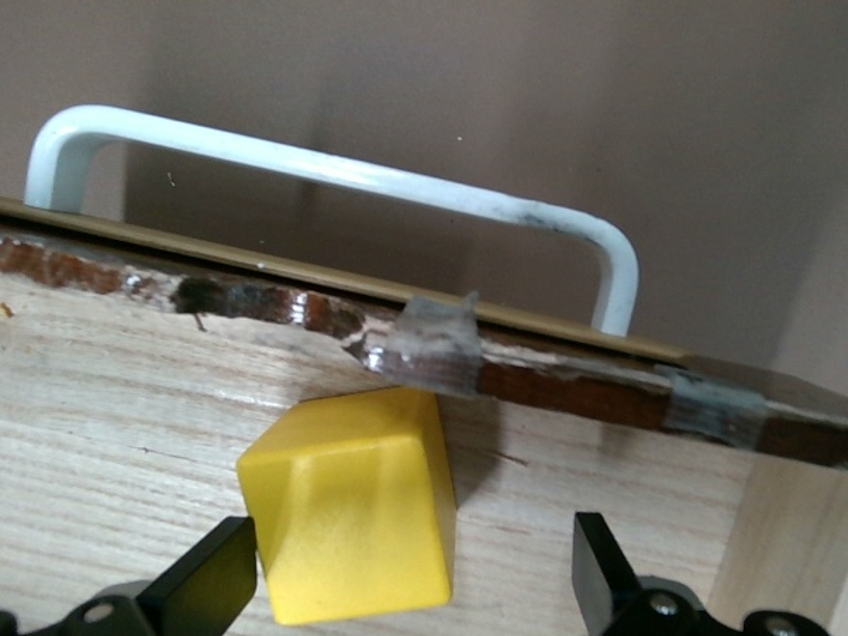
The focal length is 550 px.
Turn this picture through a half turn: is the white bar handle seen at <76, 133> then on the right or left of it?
right
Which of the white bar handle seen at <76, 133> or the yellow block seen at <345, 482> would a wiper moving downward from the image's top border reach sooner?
the white bar handle
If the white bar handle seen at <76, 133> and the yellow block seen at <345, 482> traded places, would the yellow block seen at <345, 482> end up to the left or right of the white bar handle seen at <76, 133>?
left
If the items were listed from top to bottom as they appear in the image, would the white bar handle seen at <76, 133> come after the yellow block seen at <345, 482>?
no
